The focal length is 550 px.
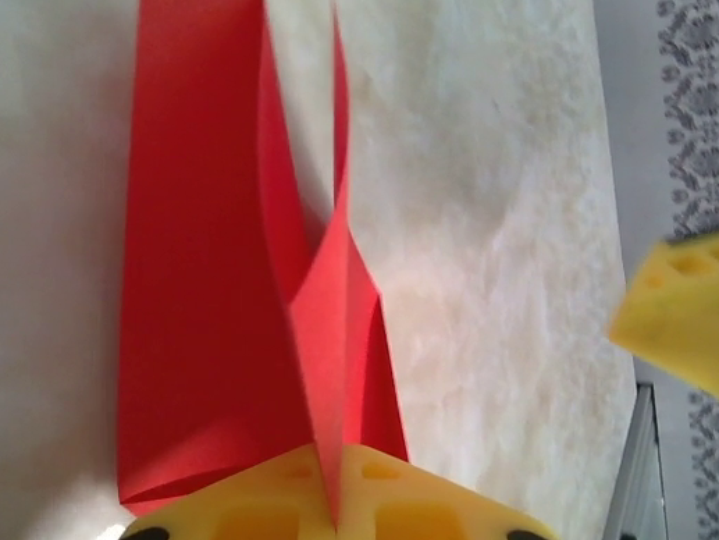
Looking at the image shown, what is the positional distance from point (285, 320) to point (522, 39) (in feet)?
0.793

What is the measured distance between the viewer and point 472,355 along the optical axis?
0.228 m

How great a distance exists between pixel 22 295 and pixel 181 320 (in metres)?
0.030

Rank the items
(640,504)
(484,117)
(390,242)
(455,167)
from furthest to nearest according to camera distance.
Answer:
(640,504)
(484,117)
(455,167)
(390,242)

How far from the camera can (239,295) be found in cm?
11.8

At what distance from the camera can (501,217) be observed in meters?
0.261

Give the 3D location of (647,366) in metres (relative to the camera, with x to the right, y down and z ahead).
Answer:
(0.332, 0.112, 0.644)

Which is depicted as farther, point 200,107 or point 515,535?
point 200,107

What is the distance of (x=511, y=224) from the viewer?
0.892 ft

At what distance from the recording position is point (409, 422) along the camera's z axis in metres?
0.184

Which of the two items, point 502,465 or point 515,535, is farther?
point 502,465

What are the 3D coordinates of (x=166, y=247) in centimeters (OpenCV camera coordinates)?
(-3.8, -0.4, 10.5)

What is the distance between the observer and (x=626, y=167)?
567 mm

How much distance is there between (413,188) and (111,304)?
12.0 cm

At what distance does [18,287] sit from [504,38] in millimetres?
255

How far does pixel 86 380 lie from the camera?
3.65 inches

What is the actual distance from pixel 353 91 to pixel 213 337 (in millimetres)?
88

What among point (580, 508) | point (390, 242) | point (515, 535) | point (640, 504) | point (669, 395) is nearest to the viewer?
point (515, 535)

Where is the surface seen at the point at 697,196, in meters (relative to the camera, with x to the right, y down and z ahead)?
(0.332, -0.072, 0.550)

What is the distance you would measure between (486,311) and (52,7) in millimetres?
197

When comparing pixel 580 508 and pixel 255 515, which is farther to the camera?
pixel 580 508

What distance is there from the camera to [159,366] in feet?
0.338

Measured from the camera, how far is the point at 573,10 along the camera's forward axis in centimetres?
39.8
